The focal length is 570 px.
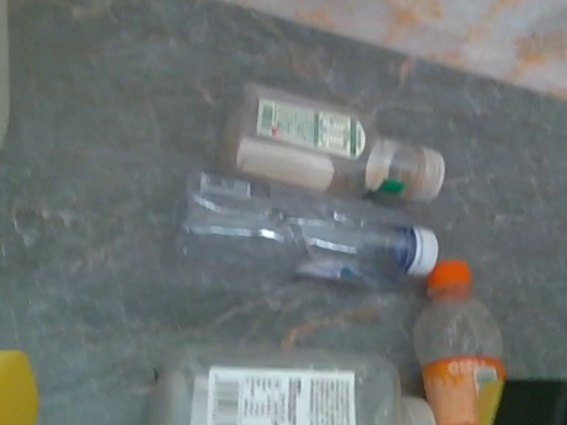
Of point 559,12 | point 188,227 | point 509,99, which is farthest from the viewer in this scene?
point 509,99

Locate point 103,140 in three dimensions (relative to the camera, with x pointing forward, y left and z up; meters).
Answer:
(0.396, 0.123, 0.050)

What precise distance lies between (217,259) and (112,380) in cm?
9.7

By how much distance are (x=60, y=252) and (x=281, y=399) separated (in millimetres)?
162

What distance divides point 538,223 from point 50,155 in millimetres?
395

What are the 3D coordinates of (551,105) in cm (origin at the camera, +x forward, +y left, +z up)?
(55.8, -27.1, 10.8)

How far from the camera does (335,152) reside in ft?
1.252

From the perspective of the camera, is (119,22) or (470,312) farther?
(119,22)

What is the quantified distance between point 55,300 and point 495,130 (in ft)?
1.289

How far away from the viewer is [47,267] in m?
0.355

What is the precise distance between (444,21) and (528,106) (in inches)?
4.89

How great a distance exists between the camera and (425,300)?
0.427 meters

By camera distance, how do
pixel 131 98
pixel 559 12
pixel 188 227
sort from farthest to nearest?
pixel 559 12
pixel 131 98
pixel 188 227

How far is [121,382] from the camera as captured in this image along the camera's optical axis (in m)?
0.345

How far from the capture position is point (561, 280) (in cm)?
47.6

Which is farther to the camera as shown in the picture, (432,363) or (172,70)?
(172,70)

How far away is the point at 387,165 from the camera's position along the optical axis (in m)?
0.409

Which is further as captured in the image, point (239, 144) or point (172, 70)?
point (172, 70)

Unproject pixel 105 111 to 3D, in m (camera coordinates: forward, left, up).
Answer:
(0.405, 0.125, 0.072)

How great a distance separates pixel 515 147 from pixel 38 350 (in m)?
0.422

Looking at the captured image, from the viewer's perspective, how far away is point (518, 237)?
18.83 inches

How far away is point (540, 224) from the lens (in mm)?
492

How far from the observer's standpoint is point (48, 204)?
1.212 feet
